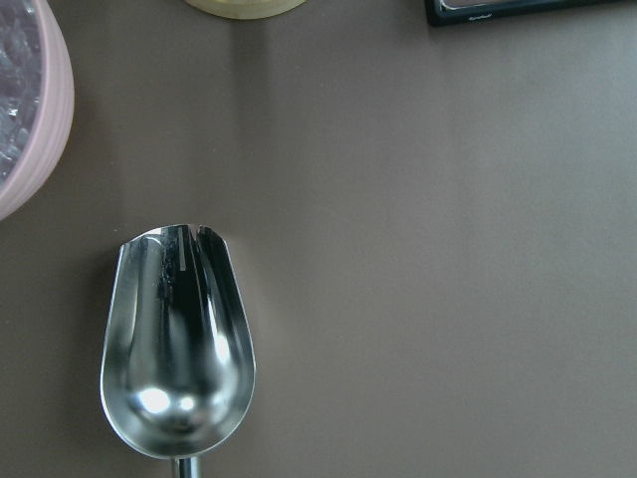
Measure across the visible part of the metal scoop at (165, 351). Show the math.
Actual size ~ 9.5 cm
Opposite edges: (104, 351), (252, 351)
Size in the image = 252 - 104 = 148 px
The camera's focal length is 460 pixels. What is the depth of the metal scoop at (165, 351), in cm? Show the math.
Distance from the camera = focal length * actual size / size in the image = 460 * 9.5 / 148 = 29.5 cm
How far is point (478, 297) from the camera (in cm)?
33.8
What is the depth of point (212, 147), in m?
0.326
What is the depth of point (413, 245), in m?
0.334
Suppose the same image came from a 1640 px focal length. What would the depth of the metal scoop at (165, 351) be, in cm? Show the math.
Distance from the camera = focal length * actual size / size in the image = 1640 * 9.5 / 148 = 105.3 cm
